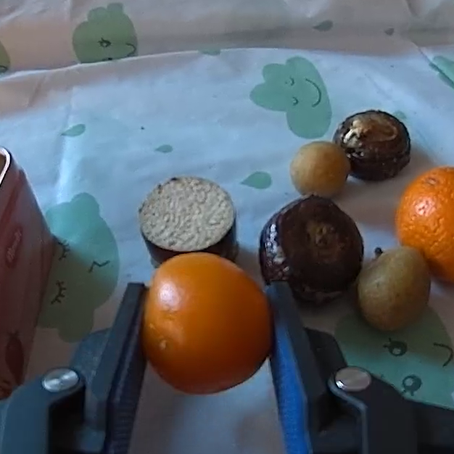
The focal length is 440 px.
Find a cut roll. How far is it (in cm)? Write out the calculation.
Location: (189, 213)
Edges: (140, 222), (235, 216)
Size in pixels = √((235 − 140)² + (222 − 216)²) = 95 px
Physical size ≈ 3.2 cm
Distance from the camera = focal length × physical size ÷ size in pixels = 440 × 3.2 ÷ 95 = 14.8 cm
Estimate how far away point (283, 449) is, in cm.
11.4
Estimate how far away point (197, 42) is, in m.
0.281
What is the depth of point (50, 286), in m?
0.163
